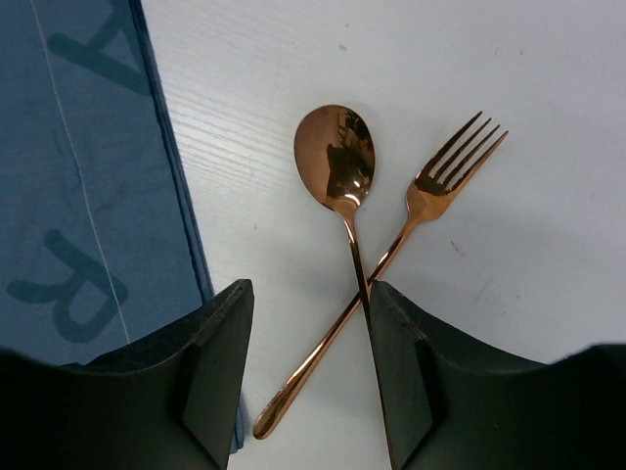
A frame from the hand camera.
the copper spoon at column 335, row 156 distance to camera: 18.3 cm.
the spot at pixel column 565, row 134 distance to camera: 20.3 cm.
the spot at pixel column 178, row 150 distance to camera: 19.9 cm.
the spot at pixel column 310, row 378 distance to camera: 21.7 cm.
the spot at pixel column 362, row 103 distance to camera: 19.8 cm.
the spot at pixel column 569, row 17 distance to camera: 19.5 cm.
